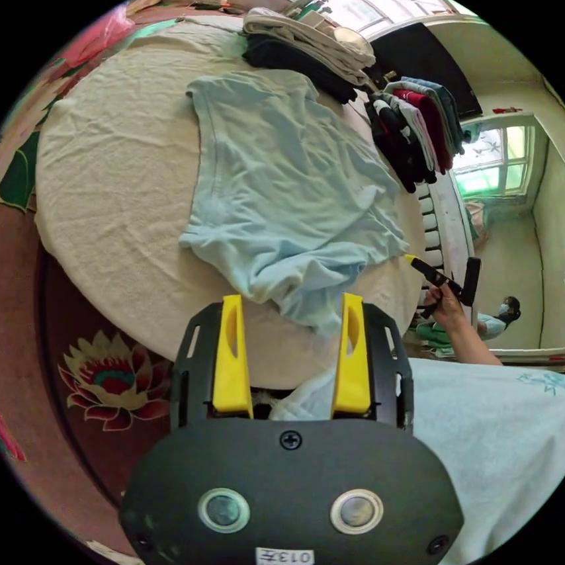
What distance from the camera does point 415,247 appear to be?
0.583 m

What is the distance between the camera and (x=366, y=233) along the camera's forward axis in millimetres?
332

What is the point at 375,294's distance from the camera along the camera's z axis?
0.349 meters

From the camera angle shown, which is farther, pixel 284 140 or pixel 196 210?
pixel 284 140

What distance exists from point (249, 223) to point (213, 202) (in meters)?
0.046

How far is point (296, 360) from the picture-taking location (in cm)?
22.7

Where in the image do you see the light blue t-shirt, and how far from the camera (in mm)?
(283,186), 233 mm

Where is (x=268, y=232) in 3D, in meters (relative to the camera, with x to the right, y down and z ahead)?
(-0.016, -0.058, 0.214)

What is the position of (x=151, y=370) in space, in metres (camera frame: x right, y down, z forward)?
(-0.176, 0.112, 0.194)

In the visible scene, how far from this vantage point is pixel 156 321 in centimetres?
14.5

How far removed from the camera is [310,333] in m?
0.245

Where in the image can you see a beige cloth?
[105,172]

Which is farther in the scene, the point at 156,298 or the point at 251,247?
the point at 251,247

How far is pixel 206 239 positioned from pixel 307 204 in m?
0.157

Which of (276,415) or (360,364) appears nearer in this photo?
(360,364)

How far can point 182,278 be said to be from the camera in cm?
16.3

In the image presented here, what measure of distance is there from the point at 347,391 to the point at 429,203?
1.433 m

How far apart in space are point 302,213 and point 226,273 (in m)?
0.138

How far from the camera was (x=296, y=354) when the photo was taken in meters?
0.229
